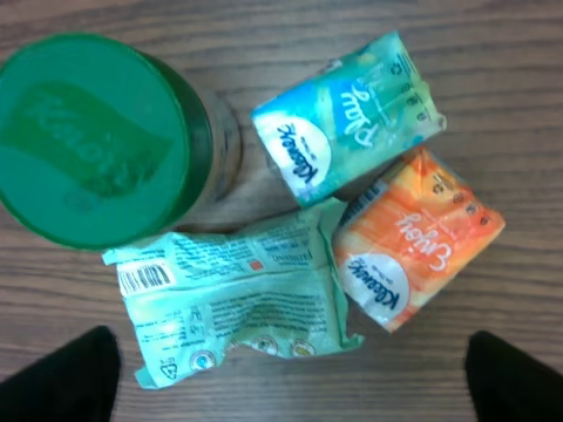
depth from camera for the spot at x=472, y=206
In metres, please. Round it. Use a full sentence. Seen from the camera, the spot at x=472, y=206 lies at a depth of 0.16 meters.
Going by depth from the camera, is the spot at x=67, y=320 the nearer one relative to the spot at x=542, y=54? No.
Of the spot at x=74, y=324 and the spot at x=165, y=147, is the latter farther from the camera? No.
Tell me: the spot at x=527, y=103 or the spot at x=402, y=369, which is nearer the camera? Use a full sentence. Between the spot at x=527, y=103 and the spot at x=402, y=369, the lens is nearest to the spot at x=527, y=103.
